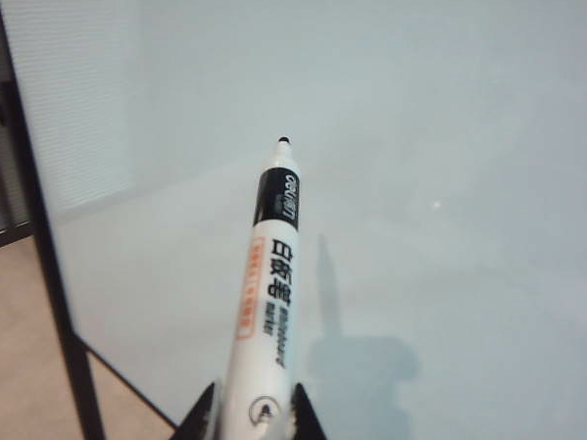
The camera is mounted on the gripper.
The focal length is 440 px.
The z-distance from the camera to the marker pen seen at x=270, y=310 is 11.0 cm.
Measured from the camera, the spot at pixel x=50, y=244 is 72.9 cm away.
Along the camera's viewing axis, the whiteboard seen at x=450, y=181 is 26.5 cm out.
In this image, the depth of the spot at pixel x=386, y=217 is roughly 30.3 cm.
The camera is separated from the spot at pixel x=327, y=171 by 32.0 cm.
